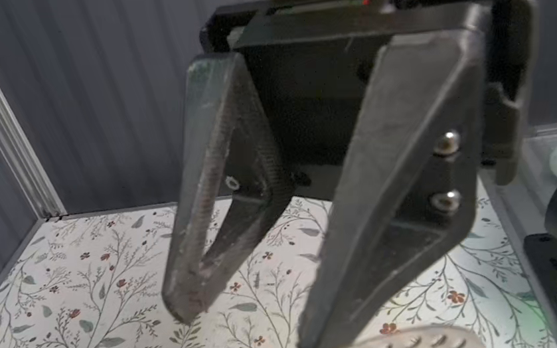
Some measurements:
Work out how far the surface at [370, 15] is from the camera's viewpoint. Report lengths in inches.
Roughly 5.4 inches
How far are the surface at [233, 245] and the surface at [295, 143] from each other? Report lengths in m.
Roughly 0.047 meters
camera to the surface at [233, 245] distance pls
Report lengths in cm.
Roughly 15.2 centimeters
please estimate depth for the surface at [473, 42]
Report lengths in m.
Roughly 0.120 meters
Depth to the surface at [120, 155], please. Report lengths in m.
Roughly 0.766 meters
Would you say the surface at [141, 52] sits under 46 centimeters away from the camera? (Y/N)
N
